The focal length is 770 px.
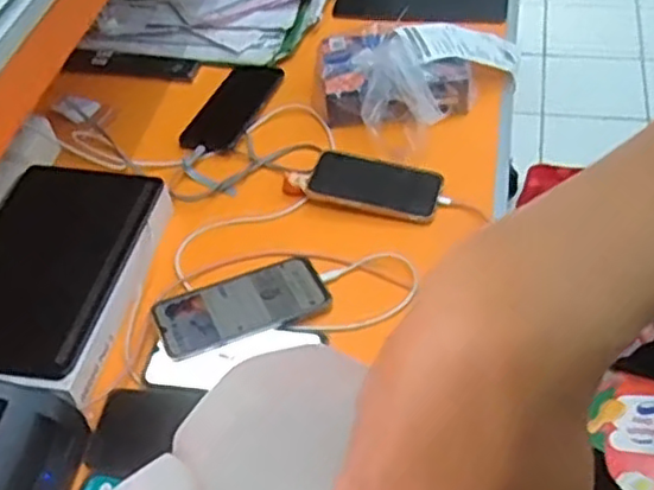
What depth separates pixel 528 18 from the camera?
258.2 centimetres

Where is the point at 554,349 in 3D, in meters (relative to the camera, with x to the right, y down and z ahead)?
(0.051, 0.023, 0.169)

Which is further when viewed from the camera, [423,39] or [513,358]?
[423,39]

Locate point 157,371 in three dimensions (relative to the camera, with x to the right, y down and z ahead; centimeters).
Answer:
(-16.2, 12.1, 73.9)

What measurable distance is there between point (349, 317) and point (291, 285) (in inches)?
2.71

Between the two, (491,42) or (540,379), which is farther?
(491,42)

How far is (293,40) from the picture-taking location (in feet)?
3.580

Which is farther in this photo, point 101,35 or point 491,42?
point 101,35

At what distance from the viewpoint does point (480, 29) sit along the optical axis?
3.363 feet

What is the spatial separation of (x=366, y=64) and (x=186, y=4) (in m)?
0.364

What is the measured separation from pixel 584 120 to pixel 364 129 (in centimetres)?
158.7

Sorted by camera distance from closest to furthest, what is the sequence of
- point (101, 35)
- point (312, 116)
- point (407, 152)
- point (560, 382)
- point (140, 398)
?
1. point (560, 382)
2. point (140, 398)
3. point (407, 152)
4. point (312, 116)
5. point (101, 35)

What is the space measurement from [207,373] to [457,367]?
0.585 meters

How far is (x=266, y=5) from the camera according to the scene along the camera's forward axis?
1134 millimetres

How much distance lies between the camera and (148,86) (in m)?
1.076

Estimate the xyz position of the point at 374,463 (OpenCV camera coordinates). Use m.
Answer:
(0.013, 0.057, 0.200)

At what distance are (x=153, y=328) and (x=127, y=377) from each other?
0.184 ft

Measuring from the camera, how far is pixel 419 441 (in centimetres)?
18.5

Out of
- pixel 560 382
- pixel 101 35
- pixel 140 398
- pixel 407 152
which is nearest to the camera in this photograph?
pixel 560 382

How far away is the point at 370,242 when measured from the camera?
34.57 inches

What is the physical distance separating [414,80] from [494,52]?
6.13 inches

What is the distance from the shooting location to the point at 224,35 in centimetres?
110.3

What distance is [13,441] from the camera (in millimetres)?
645
